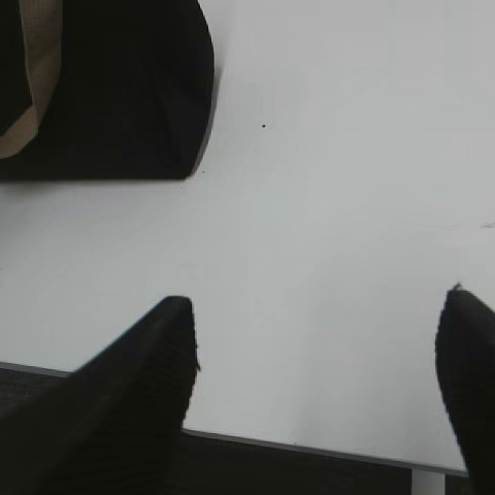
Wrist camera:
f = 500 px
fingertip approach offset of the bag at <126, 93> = 27.5 cm
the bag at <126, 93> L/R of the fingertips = Left
